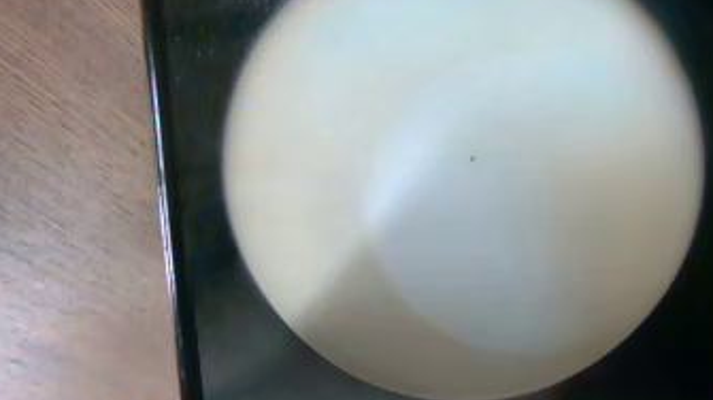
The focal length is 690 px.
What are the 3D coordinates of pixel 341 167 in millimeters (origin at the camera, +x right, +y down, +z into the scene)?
(-1, -4, 81)

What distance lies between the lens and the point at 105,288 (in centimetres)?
27.9

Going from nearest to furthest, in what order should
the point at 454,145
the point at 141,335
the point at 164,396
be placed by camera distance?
the point at 454,145
the point at 141,335
the point at 164,396

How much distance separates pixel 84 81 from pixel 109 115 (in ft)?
0.043

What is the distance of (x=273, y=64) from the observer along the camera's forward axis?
0.080m

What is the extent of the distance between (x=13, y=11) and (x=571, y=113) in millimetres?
166

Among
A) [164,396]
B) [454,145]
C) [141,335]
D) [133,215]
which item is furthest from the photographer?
[164,396]

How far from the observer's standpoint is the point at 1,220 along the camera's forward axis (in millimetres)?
250

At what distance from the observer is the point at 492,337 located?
85mm

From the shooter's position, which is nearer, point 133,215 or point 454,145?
point 454,145

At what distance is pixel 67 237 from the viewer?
0.257 metres

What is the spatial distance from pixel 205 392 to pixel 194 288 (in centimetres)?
1.5

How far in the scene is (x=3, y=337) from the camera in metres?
0.298

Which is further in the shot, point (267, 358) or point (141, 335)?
point (141, 335)

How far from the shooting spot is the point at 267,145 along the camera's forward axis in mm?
82

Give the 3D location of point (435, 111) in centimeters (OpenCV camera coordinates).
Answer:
(0.9, -1.0, 7.8)

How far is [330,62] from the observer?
3.09 inches

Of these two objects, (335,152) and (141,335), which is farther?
(141,335)

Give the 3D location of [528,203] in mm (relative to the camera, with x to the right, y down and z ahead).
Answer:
(20, 0, 79)

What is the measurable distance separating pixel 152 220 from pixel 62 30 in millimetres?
76

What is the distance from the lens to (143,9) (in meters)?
0.081

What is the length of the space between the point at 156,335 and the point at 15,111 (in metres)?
0.121
